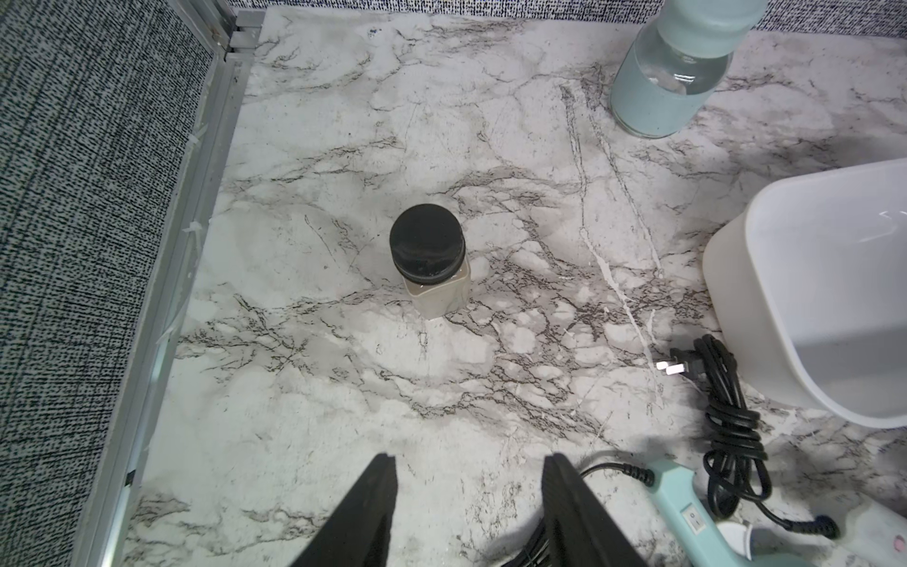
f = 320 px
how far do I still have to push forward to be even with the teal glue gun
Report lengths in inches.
2.3
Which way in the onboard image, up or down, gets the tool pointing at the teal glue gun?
down
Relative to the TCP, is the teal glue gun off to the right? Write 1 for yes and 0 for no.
1
